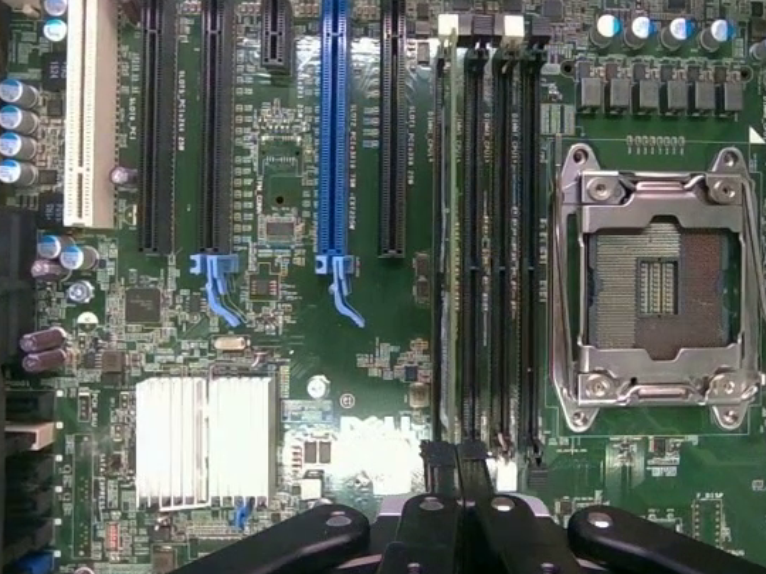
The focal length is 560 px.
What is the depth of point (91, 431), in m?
0.193
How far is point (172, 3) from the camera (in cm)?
19.5
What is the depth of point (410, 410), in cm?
19.8
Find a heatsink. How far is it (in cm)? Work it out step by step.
Position in the image: (204, 431)
Edge pixels: (136, 444), (275, 444)
Span in pixels = 275 - 136 = 139 px
Actual span ≈ 4.5 cm
Depth = focal length · actual span / span in pixels = 560 · 4.5 / 139 = 18.1 cm
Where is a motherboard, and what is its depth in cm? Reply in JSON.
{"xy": [365, 183], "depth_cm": 19.8}
